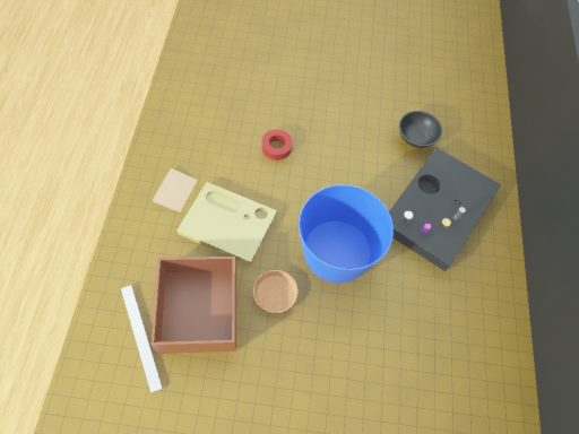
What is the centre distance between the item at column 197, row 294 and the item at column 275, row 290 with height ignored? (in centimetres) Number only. 12.8
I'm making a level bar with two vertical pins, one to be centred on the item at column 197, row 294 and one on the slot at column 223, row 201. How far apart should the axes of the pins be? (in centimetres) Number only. 19.7
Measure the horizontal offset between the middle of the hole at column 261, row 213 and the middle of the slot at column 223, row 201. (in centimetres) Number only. 7.2
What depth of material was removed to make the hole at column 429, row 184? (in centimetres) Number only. 2.3
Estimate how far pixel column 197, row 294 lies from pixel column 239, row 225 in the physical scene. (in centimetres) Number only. 13.9
